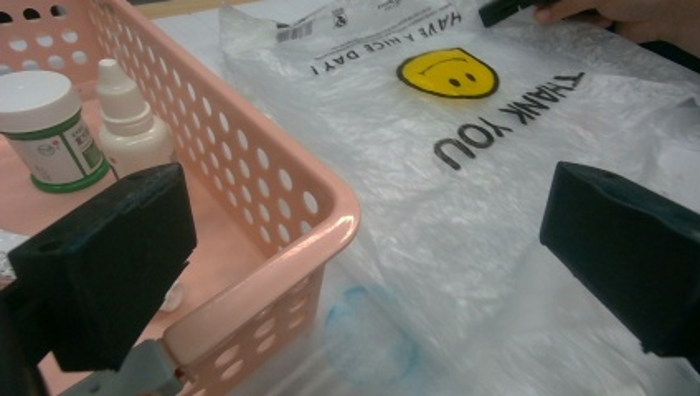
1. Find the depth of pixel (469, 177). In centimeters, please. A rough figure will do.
The estimated depth of pixel (469, 177) from the camera is 26 centimeters.
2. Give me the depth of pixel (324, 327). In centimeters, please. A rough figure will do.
The range from the camera to pixel (324, 327) is 17 centimeters.
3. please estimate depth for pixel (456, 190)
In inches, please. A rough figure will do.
Pixel (456, 190) has a depth from the camera of 10 inches.
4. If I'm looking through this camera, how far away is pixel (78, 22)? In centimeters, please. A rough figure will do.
Along the camera's viewing axis, pixel (78, 22) is 25 centimeters out.
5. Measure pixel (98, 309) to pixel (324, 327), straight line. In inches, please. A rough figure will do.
distance from pixel (98, 309) to pixel (324, 327) is roughly 5 inches
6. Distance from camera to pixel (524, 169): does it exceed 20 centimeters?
yes
